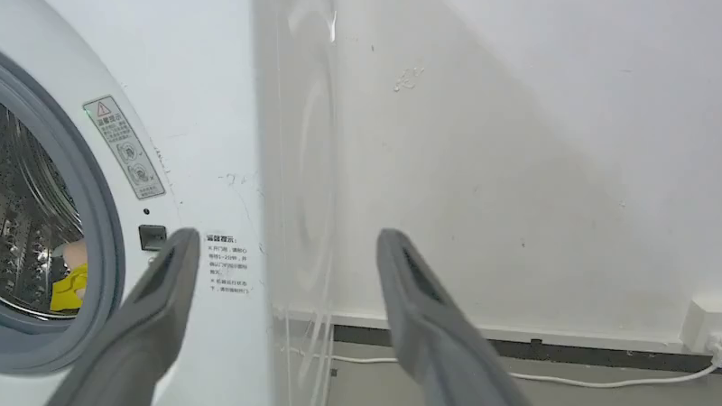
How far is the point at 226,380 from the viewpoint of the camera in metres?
0.345

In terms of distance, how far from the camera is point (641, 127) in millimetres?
800

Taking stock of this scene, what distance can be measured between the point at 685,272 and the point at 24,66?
102.6cm

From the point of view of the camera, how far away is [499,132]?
2.645 feet

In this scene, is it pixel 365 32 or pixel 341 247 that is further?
pixel 341 247

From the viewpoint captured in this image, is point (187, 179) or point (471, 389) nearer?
point (471, 389)

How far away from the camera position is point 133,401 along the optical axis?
6.4cm

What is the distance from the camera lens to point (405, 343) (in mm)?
92

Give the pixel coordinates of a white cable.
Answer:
[599, 385]

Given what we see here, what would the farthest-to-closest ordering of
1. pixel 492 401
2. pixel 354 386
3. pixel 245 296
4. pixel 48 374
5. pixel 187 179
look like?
1. pixel 354 386
2. pixel 48 374
3. pixel 245 296
4. pixel 187 179
5. pixel 492 401

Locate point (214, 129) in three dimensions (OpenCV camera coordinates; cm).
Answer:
(-9.5, -4.8, 27.8)

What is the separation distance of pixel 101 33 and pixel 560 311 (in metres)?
0.892

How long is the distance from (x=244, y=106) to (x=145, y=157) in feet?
0.317

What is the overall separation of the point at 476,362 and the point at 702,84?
2.911 feet

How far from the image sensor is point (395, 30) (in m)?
0.760

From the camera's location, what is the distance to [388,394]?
83.3 cm

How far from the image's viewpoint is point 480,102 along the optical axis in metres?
0.792

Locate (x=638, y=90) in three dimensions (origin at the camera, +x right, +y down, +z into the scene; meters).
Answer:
(0.429, -0.176, 0.781)

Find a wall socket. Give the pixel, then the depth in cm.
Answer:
(717,318), 87.8 cm
